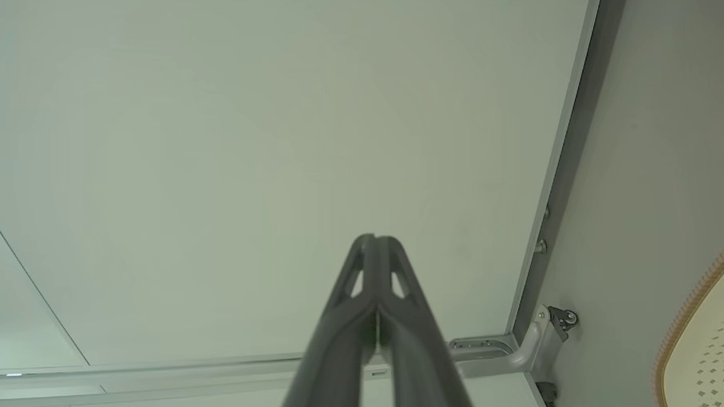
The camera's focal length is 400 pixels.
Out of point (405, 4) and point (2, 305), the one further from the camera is point (2, 305).
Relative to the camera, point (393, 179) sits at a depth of 804mm.
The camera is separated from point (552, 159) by 799mm.
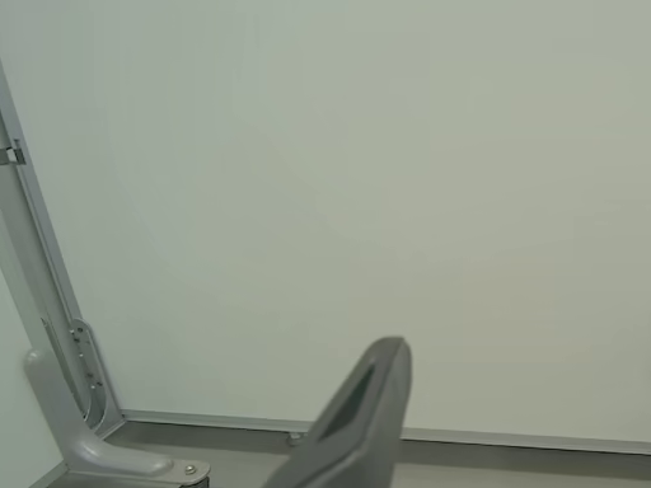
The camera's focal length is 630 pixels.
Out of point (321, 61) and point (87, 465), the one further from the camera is point (87, 465).
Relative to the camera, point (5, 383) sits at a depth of 903mm.
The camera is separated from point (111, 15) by 867mm.
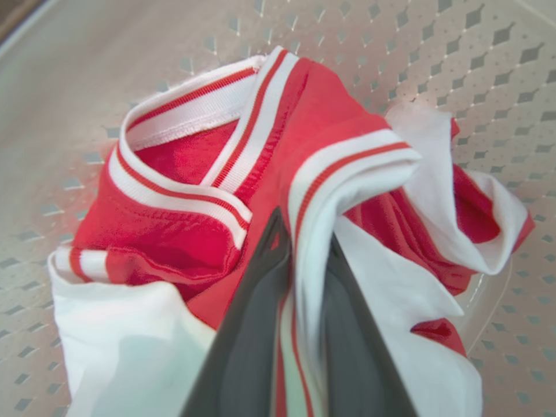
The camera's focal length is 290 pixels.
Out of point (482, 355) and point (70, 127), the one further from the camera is point (482, 355).
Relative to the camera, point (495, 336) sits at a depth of 168mm.
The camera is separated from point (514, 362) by 152mm.
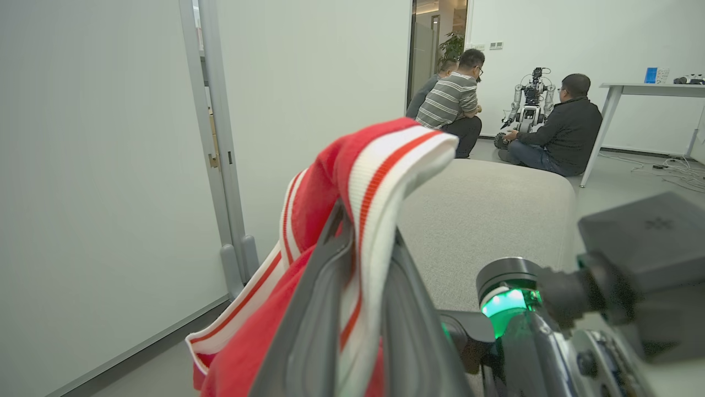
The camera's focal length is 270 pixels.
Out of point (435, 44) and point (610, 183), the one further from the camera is point (435, 44).
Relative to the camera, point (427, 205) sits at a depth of 709mm.
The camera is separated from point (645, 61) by 2378mm.
